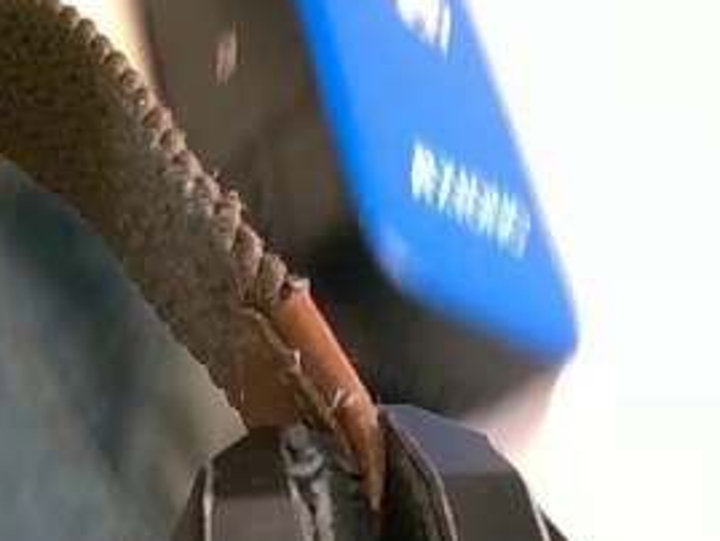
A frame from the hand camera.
From where this photo was taken, how far away is the surface at (354, 408)? Measure in centimetres. Reply in plain English.
Answer: That's 8.5 centimetres.
What depth would a depth sensor at the camera report for the surface at (451, 507)? Measure in centimetres. Reply in plain English.
Answer: 7.1 centimetres.
Say how much deeper the surface at (14, 526) sits than the surface at (338, 400). Measure in centimetres. Reply in plain English.
Answer: 23.1 centimetres behind.
Along the viewing direction, how far away is the surface at (277, 443)? Measure in centimetres. Reply in plain English.
Answer: 8.0 centimetres, roughly.
